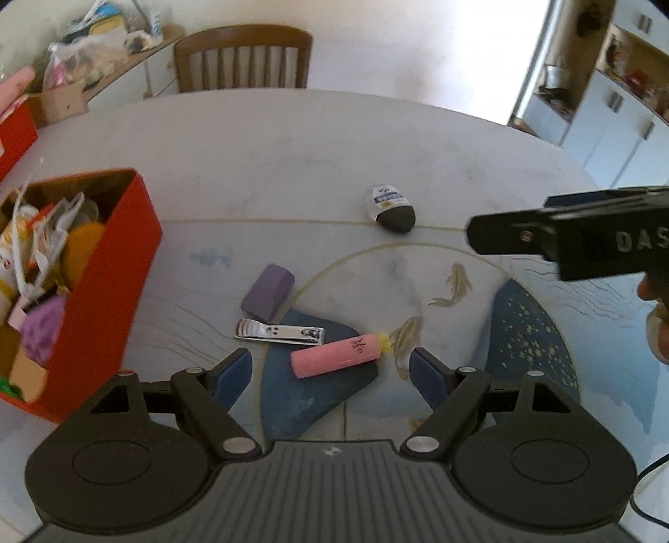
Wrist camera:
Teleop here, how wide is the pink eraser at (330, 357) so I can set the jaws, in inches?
0.6 in
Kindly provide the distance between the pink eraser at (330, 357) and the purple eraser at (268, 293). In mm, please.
58 mm
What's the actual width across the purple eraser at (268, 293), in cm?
2.3 cm
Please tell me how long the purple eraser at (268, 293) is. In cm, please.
3.8 cm
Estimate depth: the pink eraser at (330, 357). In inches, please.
7.0 in
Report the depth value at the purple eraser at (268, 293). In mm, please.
198 mm
